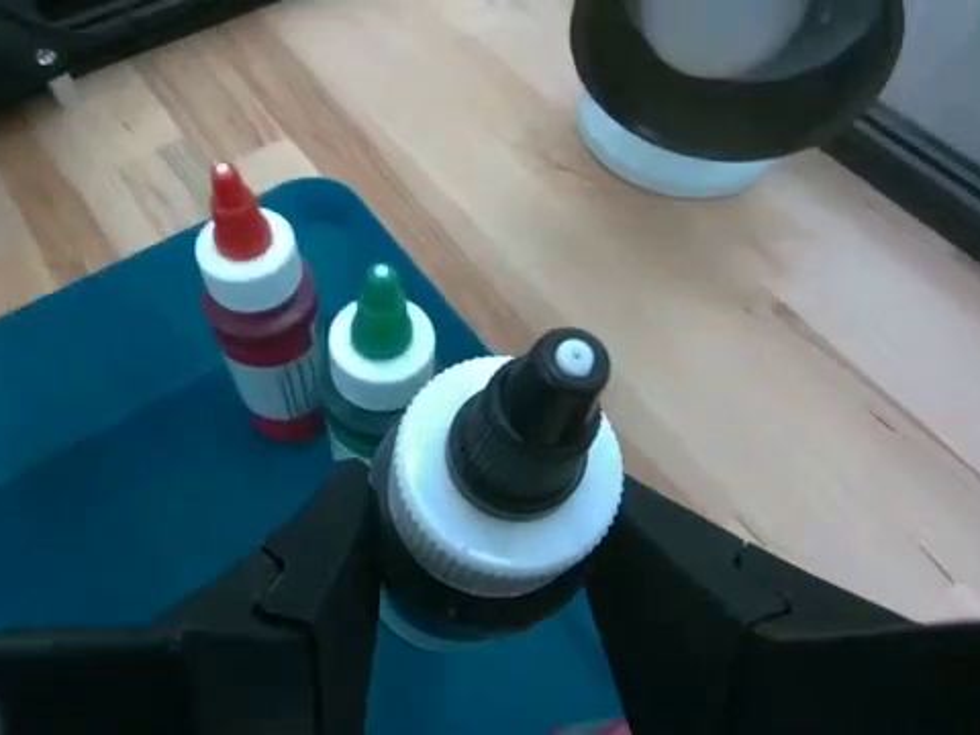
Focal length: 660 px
If the photo were cut vertically halfway between the red-capped bottle @ [260, 292] and the black-tipped bottle @ [497, 470], would the black-tipped bottle @ [497, 470] be on the right or left piece?
=> Right.
To centre the red-capped bottle @ [260, 292] in the shot, which way should the camera pan, left or right?
=> Left.
If a depth image from this camera shows near things brighter, would the black-tipped bottle @ [497, 470] appear darker than the red-capped bottle @ [260, 292]?
=> No.
In pixel coordinates where y counts downward from the top row, which of the red-capped bottle @ [260, 292] or the black-tipped bottle @ [497, 470] has the larger y value?
=> The black-tipped bottle.
If the two objects were actually the same size, which would look smaller in the image, the red-capped bottle @ [260, 292] or the black-tipped bottle @ [497, 470]?
=> The red-capped bottle.
